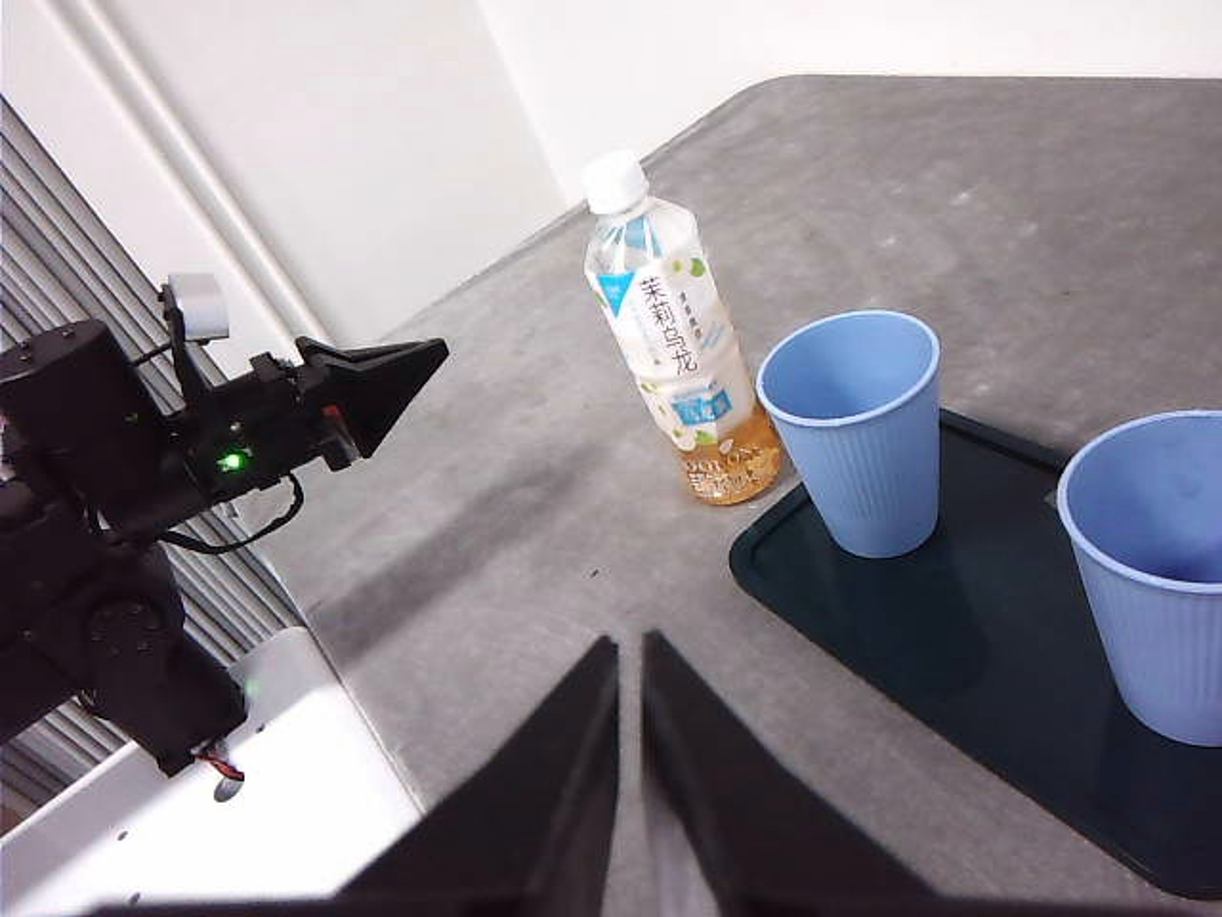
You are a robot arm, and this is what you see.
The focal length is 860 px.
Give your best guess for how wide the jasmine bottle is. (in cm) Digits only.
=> 6
